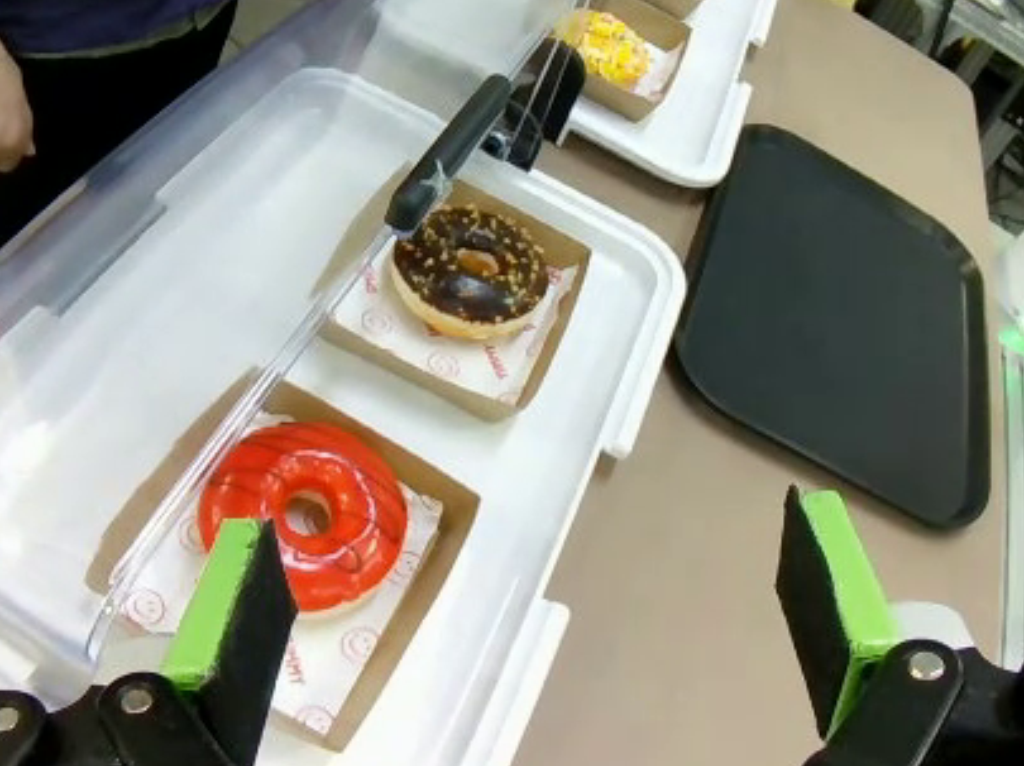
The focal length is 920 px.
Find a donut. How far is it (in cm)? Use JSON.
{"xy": [319, 468], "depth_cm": 40.2}
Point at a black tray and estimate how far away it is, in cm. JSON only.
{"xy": [830, 334], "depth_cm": 62.9}
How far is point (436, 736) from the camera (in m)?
0.363
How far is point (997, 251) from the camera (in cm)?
101.6
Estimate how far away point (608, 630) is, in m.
0.431
